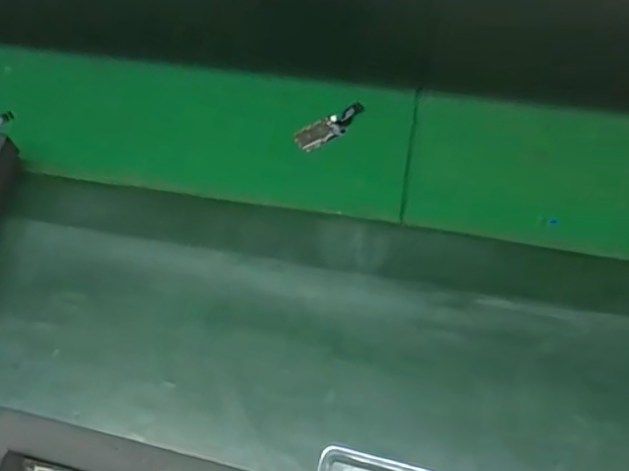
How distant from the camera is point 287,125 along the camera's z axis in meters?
0.456

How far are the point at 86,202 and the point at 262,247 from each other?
0.130 metres

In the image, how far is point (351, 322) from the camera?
354 millimetres

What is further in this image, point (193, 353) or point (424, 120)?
point (424, 120)

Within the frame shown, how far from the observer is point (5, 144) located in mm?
403

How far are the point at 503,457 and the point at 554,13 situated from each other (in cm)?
61.3

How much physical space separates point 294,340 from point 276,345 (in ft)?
0.036

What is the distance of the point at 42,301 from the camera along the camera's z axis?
1.216 ft

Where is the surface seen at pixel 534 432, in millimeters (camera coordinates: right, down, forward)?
(120, 108, 332)

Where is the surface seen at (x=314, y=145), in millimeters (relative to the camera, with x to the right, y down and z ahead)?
(0, -67, 446)

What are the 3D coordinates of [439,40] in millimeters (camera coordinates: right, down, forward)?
(166, -262, 804)

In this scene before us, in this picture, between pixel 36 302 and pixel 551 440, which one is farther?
pixel 36 302

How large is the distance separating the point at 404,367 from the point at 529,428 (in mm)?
74

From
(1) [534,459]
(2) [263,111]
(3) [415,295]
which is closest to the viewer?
(1) [534,459]

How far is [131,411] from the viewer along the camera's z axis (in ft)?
1.085

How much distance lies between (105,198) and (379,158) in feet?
0.652

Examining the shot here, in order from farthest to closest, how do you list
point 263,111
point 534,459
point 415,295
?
point 263,111
point 415,295
point 534,459

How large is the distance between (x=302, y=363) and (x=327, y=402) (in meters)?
0.026

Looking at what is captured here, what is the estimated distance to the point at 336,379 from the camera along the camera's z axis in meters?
0.340

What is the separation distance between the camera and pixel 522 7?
75.5cm

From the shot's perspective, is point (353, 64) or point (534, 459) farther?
point (353, 64)

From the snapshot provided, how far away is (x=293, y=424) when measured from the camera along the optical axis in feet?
1.079

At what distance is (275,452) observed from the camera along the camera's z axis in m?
0.321
